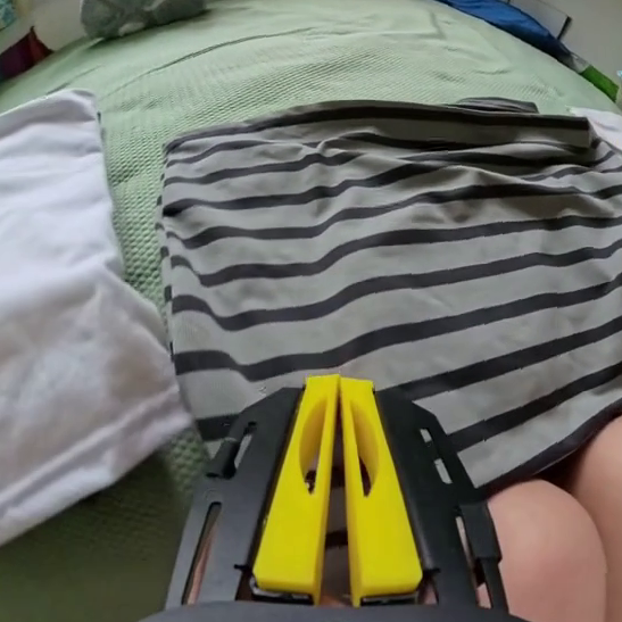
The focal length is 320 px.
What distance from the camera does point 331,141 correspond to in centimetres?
32.0

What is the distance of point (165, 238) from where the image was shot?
0.911 ft

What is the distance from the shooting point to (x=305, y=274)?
0.262m

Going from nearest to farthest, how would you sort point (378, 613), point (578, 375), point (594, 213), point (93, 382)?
point (378, 613)
point (93, 382)
point (578, 375)
point (594, 213)

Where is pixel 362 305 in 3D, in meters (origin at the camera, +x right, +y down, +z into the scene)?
(0.038, -0.005, 0.238)

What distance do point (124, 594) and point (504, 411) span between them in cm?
34.8

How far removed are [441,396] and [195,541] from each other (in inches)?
7.53

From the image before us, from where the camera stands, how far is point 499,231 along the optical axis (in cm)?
27.2

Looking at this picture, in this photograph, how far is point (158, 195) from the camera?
310 mm

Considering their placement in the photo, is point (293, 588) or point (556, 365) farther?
point (556, 365)

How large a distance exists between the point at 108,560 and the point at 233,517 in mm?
228

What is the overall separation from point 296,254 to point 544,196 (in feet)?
0.860

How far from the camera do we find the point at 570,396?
0.680 feet

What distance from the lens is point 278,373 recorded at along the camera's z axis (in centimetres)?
21.6

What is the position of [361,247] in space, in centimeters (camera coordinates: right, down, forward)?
(4.0, -5.3, 26.0)

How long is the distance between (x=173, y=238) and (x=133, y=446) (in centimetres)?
19.2

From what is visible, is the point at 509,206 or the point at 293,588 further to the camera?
the point at 509,206

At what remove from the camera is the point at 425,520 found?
0.202ft

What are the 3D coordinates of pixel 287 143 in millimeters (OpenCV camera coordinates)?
(-27, -173, 316)

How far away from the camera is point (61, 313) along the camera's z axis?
14.5 cm

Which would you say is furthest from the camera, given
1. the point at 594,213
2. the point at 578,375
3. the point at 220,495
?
the point at 594,213

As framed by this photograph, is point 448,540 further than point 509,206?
No

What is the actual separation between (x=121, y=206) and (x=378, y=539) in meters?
0.370
